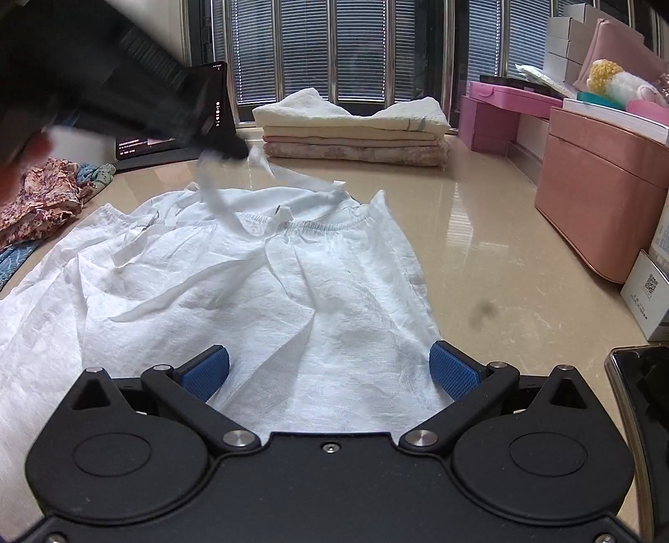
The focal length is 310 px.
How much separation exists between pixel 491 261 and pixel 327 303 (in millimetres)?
141

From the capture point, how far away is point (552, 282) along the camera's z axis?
0.20 metres

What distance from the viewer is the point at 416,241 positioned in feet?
0.81

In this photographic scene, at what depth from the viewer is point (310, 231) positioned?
0.796ft

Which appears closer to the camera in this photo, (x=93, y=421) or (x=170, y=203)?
(x=93, y=421)

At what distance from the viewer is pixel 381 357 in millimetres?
143

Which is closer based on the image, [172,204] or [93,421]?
[93,421]

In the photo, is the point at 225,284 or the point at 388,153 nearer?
the point at 225,284

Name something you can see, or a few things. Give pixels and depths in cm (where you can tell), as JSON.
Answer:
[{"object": "pink storage box", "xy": [602, 201]}, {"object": "strap", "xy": [298, 179]}, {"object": "white garment", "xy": [293, 284], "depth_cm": 18.3}, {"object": "phone", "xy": [644, 397]}, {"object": "white carton", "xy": [648, 301]}]

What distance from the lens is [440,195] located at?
1.066ft

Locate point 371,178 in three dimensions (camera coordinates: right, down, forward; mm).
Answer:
(50, -112, 366)

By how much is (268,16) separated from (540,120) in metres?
0.64

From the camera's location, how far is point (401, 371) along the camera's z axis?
0.14 meters

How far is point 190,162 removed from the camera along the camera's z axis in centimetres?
47.5

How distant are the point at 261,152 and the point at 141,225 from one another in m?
0.28

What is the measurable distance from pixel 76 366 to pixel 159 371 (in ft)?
0.40

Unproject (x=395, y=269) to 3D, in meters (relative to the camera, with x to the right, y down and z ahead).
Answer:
(0.039, -0.001, 0.187)

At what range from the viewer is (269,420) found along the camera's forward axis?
121mm
